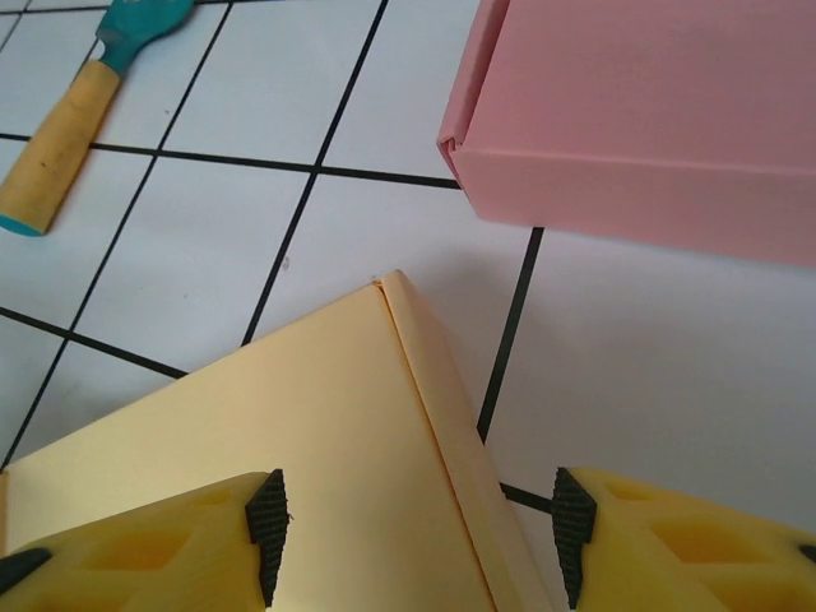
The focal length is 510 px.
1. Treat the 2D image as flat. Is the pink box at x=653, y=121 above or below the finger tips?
The pink box at x=653, y=121 appears above the finger tips in the 2D image.
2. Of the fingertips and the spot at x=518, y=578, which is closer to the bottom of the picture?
The spot at x=518, y=578 is nearer the bottom of the picture than the fingertips.
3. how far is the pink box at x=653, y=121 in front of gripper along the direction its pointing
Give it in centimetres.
It's 6.9 cm.
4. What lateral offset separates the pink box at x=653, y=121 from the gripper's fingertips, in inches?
Estimate: 2.4 in right.
